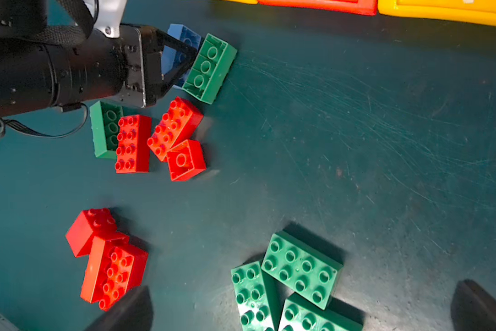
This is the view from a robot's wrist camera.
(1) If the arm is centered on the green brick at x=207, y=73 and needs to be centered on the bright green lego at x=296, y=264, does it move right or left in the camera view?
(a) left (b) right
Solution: b
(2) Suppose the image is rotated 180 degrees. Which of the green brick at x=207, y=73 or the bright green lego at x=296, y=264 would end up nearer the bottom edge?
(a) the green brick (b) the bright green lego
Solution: a
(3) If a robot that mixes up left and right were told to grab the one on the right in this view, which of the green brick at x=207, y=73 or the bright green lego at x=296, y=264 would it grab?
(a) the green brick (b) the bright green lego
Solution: a
